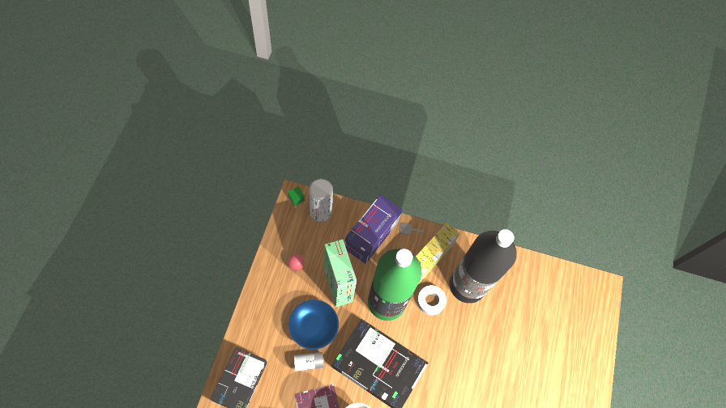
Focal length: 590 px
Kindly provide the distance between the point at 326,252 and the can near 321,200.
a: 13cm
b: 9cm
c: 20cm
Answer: a
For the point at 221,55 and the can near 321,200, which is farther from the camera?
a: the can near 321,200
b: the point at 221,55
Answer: b
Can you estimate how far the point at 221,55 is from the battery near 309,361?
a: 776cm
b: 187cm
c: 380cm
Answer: b
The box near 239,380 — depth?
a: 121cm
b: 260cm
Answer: a
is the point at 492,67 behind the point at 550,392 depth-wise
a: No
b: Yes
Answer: b
